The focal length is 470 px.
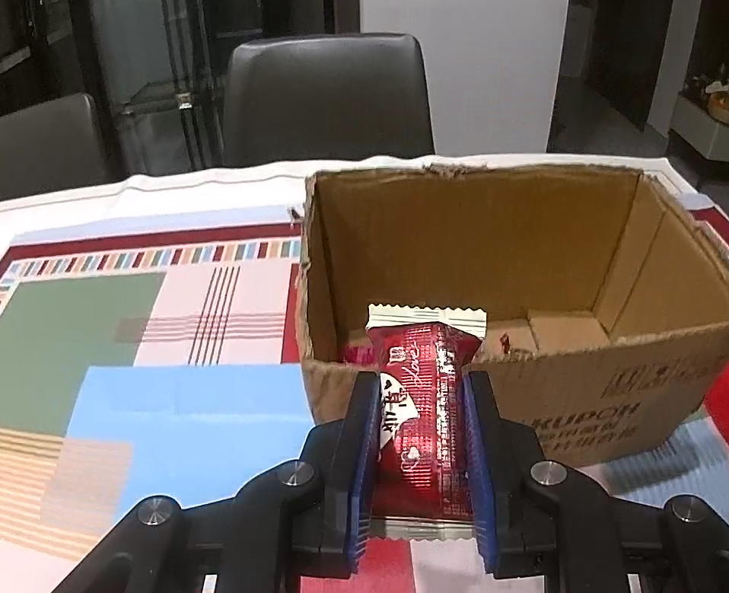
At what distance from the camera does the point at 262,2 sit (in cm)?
113.9

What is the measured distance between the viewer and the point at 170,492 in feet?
0.940

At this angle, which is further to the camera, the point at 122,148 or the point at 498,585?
the point at 122,148

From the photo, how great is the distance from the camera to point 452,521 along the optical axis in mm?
102

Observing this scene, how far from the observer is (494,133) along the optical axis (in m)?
1.342

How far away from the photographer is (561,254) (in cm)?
32.5

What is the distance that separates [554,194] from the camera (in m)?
0.288

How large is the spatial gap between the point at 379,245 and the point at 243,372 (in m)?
0.150

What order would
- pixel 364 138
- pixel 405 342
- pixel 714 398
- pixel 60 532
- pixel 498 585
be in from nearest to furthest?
1. pixel 405 342
2. pixel 498 585
3. pixel 60 532
4. pixel 714 398
5. pixel 364 138

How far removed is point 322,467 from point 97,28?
5.396 ft

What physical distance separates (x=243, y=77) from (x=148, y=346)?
59.7cm

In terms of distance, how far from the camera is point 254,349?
0.379 m

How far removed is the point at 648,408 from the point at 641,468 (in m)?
0.087

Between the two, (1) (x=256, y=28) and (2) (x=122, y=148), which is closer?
(1) (x=256, y=28)

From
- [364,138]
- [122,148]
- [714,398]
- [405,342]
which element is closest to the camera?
[405,342]

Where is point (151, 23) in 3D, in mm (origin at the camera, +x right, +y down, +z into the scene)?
(-692, -821, 1170)

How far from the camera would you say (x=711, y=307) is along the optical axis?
0.219 m

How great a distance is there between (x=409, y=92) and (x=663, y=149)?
2.129 metres

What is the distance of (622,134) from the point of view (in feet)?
7.654

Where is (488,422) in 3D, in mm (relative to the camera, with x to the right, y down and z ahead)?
(25, 26, 91)

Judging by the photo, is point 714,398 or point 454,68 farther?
point 454,68

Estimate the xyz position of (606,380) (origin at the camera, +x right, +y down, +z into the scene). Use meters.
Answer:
(0.109, 0.040, 0.192)

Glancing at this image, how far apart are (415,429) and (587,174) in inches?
9.71
